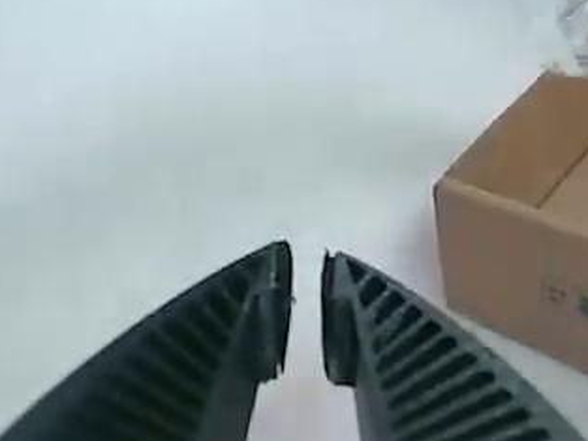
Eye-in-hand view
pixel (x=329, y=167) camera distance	0.34 m.
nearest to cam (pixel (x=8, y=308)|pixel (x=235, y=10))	Pixel (x=8, y=308).
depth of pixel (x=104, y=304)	0.30 m.
